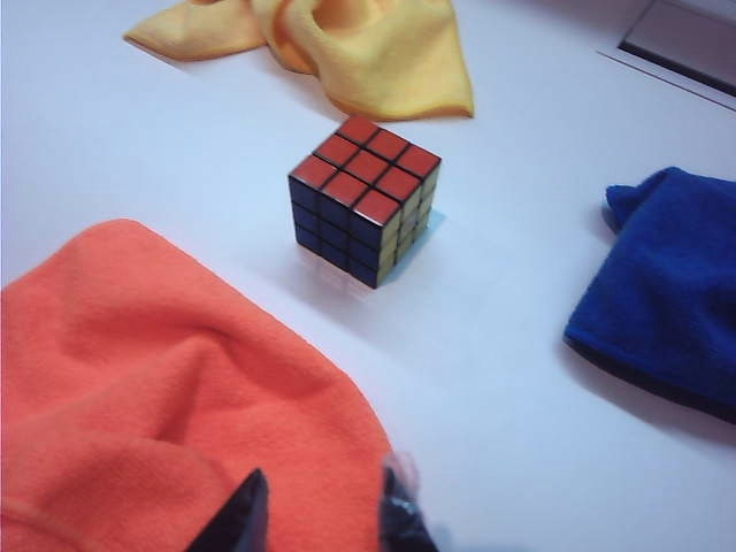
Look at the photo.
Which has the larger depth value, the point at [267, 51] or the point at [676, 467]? The point at [267, 51]
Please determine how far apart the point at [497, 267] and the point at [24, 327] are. Around 9.9 inches
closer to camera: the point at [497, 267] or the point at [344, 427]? The point at [344, 427]
